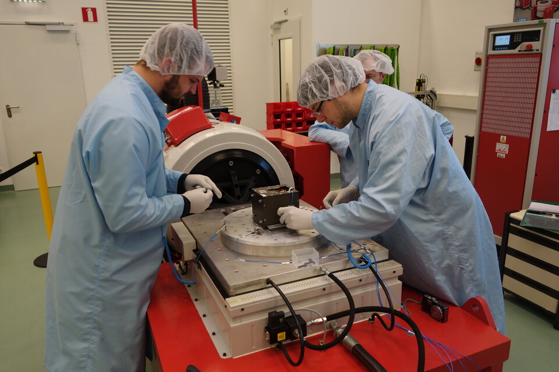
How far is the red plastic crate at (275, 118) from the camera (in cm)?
353.3
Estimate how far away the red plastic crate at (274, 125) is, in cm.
354.5
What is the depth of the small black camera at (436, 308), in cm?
113.5
